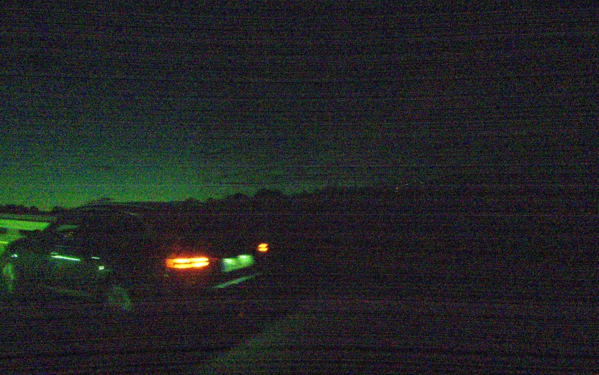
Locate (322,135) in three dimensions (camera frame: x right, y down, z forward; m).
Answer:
(1.65, -3.60, 23.98)

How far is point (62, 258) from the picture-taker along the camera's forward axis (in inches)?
159

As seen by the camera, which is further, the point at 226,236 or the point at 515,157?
the point at 515,157

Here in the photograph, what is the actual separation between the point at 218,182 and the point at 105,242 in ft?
75.6

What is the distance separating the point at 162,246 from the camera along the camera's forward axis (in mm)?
3268

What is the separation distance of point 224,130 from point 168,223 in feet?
90.6

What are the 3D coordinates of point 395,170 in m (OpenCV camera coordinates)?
(5.93, -1.02, 20.79)

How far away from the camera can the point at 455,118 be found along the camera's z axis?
1878 cm

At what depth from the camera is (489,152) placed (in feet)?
58.0

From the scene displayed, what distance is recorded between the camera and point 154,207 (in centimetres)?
366

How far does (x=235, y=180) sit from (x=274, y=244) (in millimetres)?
27501

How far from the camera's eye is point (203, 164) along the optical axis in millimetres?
27720

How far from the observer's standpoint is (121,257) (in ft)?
11.3

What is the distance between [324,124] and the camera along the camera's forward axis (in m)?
24.2

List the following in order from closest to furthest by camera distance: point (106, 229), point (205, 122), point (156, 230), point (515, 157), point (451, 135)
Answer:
point (156, 230)
point (106, 229)
point (515, 157)
point (451, 135)
point (205, 122)

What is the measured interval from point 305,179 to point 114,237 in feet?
73.6

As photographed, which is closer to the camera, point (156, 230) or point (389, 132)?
point (156, 230)

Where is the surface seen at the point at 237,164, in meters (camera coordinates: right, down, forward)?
(-5.11, -1.83, 27.23)

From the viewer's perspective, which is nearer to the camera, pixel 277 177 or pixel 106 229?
pixel 106 229

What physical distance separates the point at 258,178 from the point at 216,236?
25209 mm

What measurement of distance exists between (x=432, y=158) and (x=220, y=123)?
1591 cm

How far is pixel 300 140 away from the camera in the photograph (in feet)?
70.9

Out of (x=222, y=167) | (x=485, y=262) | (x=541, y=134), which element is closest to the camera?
(x=485, y=262)
